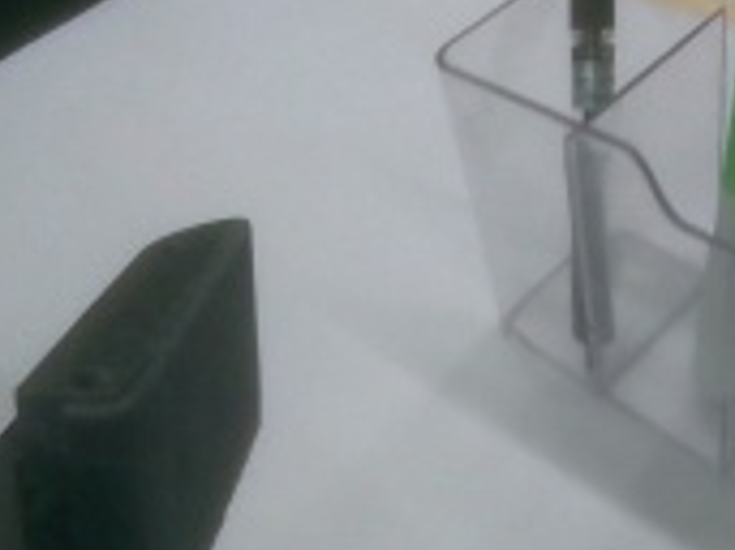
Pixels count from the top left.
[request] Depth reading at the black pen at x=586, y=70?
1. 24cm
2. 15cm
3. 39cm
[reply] 1
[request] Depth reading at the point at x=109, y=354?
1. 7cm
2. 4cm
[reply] 1
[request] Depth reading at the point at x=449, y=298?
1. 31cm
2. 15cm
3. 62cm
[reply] 1
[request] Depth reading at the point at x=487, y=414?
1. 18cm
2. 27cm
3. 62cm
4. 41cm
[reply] 2
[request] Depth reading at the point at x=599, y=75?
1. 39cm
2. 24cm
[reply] 2
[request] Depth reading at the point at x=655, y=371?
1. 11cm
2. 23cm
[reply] 2
